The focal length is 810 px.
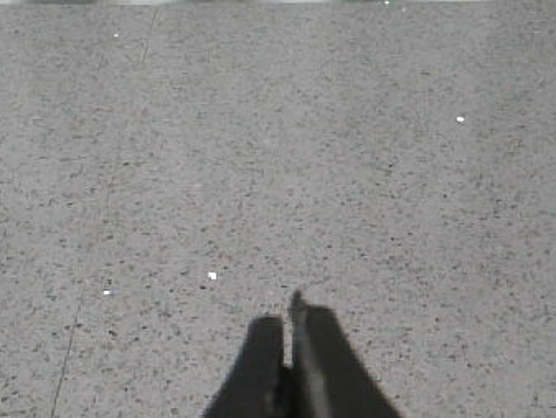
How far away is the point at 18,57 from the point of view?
22.82 inches

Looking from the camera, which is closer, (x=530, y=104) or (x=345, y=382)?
(x=345, y=382)

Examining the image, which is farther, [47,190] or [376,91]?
[376,91]

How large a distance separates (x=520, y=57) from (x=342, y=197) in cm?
20.8

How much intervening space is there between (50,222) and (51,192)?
0.085 ft

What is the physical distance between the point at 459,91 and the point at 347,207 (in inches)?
5.72

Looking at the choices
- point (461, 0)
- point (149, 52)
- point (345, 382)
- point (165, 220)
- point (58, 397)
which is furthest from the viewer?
point (461, 0)

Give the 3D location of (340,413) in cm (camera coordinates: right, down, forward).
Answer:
(0.7, 2.1, 8.6)

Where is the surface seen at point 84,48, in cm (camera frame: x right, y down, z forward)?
(-14.2, -11.7, 59.0)

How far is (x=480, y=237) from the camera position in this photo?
44.2 cm

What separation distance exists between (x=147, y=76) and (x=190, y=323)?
0.226 metres

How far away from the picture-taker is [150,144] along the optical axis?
503 millimetres

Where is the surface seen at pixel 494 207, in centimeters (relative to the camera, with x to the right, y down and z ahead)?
(12.2, -0.1, 46.0)

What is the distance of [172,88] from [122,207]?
12.3 cm

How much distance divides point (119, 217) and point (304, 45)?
218mm

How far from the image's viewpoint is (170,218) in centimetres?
45.2

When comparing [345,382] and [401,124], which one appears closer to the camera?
[345,382]

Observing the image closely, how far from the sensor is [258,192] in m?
0.469

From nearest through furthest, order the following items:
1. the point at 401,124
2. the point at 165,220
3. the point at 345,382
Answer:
the point at 345,382 < the point at 165,220 < the point at 401,124

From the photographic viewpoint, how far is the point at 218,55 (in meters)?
0.583

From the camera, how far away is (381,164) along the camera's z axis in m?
0.490

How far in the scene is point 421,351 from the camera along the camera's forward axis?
385mm

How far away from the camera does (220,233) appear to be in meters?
0.443
